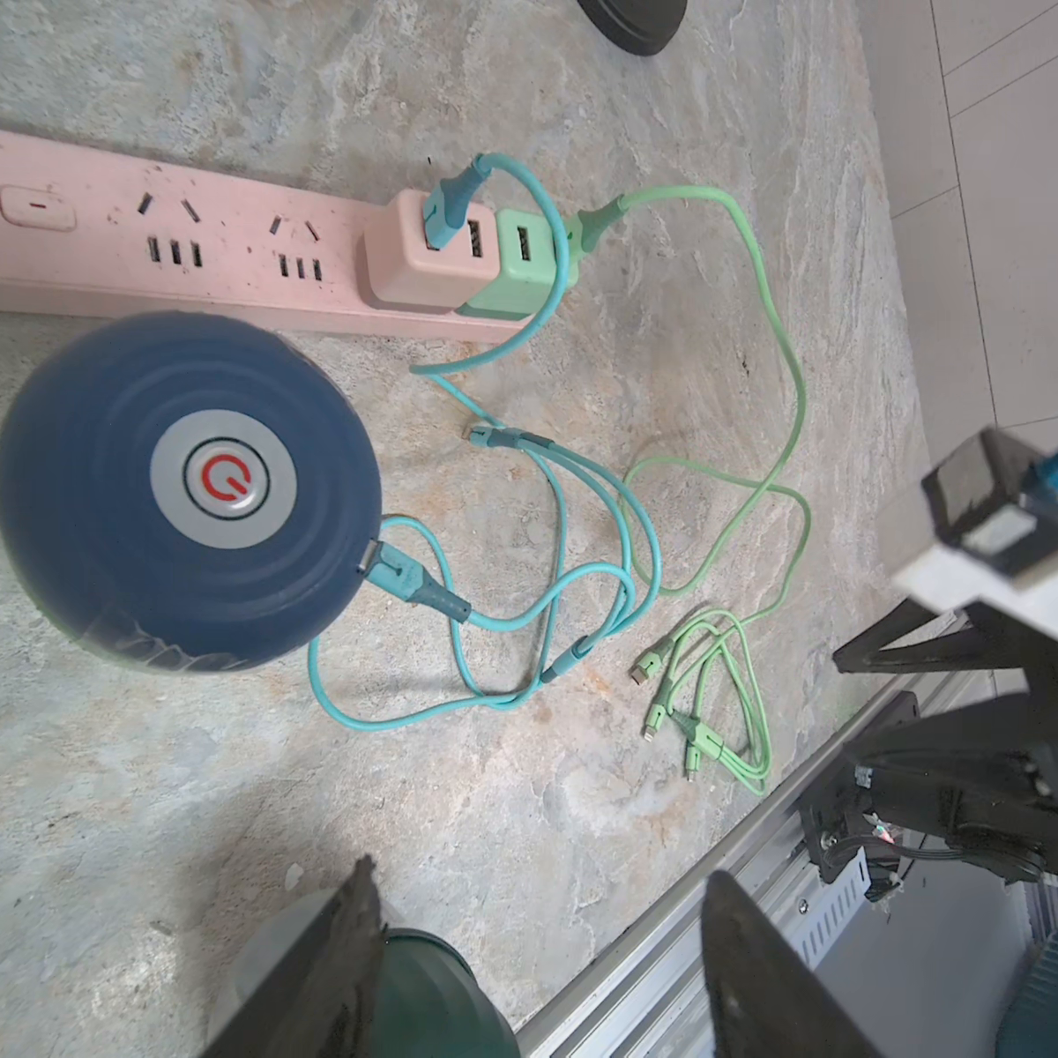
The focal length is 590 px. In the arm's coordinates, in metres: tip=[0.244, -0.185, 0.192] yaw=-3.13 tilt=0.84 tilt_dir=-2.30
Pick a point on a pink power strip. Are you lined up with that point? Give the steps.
Pink power strip: at (12, 222)
Spot straight below the gripper: (275, 733)
Offset right in the image ≈ -0.088 m
Offset up in the image ≈ 0.153 m
Image right, in the arm's axes = (cos(yaw), sin(yaw)) = (cos(-3.13), sin(-3.13)) = (-1.000, -0.012)
Image up, in the arm's axes = (-sin(yaw), cos(yaw)) = (0.012, -1.000)
Move = offset right × image right + offset up × image up = -0.088 × (-1.000, -0.012) + 0.153 × (0.012, -1.000) = (0.090, -0.152) m
New position = tip + move = (0.244, -0.185) + (0.090, -0.152) = (0.334, -0.337) m
Length of the move = √(0.090² + (-0.152)²) = 0.177 m
Lined up (within 0.02 m)? 0.177 ≥ 0.02, so no
